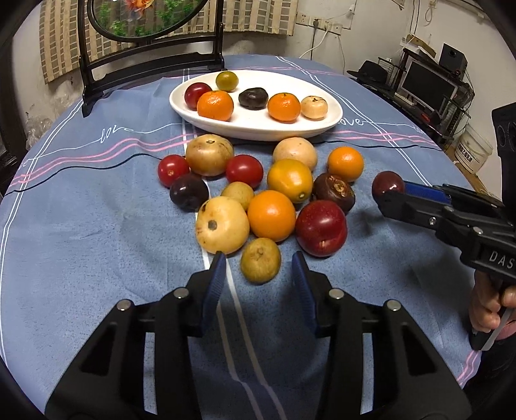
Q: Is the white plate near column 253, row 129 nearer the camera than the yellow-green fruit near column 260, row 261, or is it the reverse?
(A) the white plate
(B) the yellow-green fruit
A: (B)
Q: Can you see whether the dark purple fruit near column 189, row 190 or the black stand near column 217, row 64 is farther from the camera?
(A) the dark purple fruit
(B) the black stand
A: (B)
